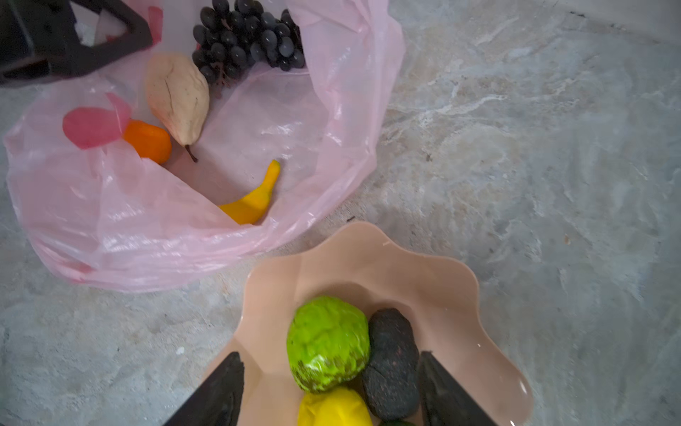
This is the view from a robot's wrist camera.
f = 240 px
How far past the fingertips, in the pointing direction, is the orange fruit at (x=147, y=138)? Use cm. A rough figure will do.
about 22 cm
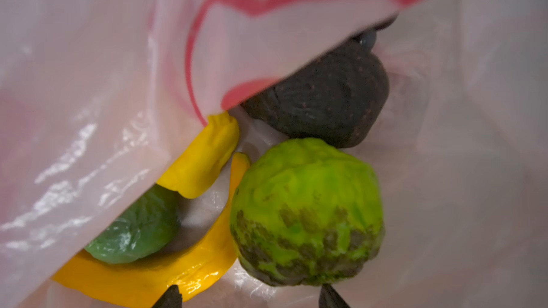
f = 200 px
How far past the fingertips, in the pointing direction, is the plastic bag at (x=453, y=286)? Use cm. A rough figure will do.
about 2 cm
